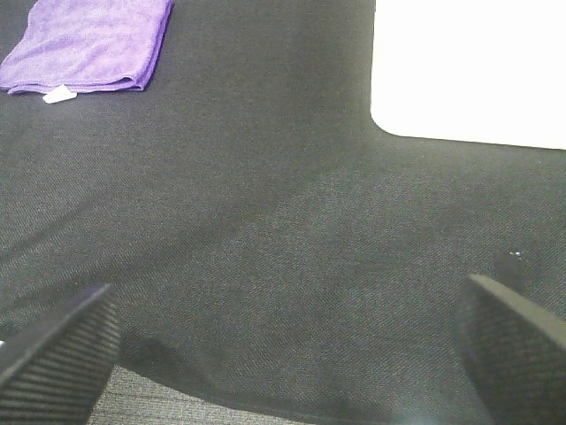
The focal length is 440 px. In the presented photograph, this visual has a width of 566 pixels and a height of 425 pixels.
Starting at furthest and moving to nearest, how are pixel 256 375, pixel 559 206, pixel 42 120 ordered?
pixel 42 120 → pixel 559 206 → pixel 256 375

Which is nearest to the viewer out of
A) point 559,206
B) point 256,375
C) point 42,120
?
point 256,375

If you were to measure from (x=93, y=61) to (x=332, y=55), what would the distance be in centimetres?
27.4

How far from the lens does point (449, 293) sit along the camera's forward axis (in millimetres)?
346

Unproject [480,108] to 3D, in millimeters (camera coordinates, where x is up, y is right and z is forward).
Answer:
(88, 196, 442)

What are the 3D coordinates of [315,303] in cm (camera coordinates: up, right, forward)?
(-8.3, 2.5, 34.5)

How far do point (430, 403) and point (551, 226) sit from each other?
186 mm

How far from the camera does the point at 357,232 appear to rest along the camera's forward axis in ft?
1.24

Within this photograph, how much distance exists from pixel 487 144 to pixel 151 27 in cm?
39.9

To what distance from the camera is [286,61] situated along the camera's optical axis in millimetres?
508

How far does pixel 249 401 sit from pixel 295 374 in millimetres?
36

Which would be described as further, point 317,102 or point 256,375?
point 317,102

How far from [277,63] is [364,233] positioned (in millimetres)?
237

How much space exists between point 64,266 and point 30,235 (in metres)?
0.05

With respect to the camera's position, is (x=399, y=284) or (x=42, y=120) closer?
(x=399, y=284)

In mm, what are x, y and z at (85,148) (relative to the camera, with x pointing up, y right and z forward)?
(49, -198, 445)

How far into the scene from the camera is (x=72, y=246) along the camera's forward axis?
381mm

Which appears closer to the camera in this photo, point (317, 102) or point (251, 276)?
point (251, 276)

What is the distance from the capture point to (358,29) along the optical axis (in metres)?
0.53

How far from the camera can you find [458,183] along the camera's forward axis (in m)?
0.40

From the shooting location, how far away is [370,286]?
0.35m

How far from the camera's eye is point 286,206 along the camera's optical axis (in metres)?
0.40

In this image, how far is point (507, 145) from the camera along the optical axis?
1.389 ft
